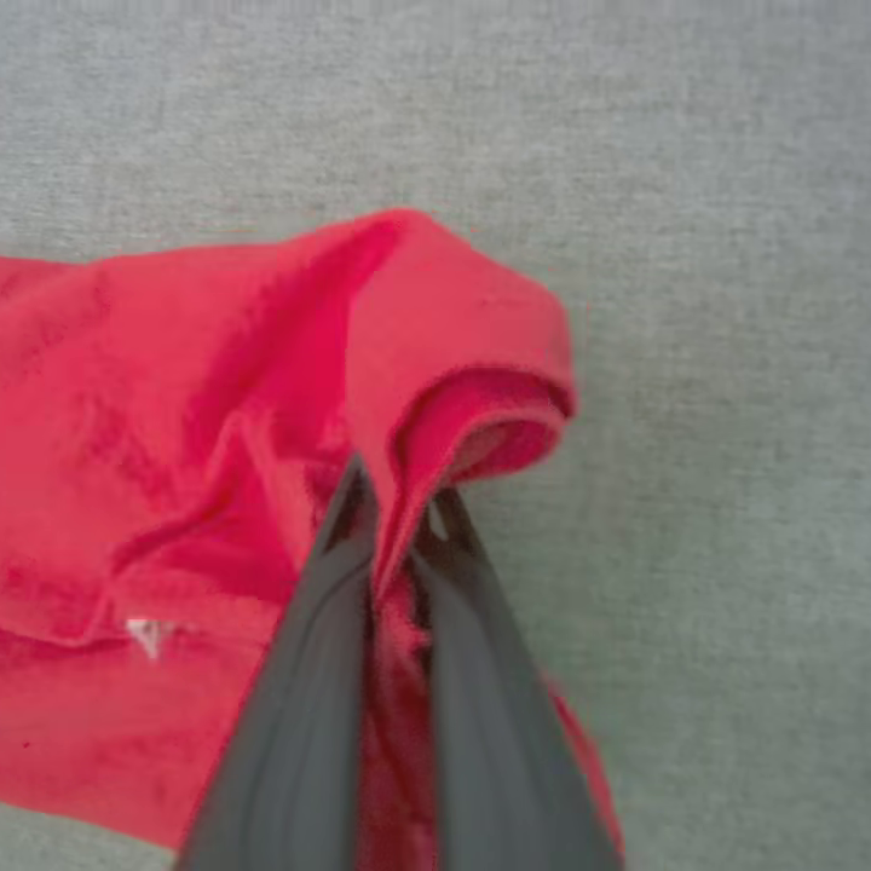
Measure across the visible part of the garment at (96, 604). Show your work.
Actual span ≈ 14.6 cm
Opposite edges: (96, 263), (96, 823)
Apparent span = 823 − 263 = 560 px
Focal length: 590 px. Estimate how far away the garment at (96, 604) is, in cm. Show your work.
Depth = focal length × actual span / apparent span = 590 × 14.6 / 560 = 15.4 cm
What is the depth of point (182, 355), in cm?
14.2
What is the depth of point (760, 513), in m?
0.122
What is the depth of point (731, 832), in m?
0.121
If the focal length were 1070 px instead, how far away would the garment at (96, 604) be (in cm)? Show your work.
Depth = focal length × actual span / apparent span = 1070 × 14.6 / 560 = 27.9 cm
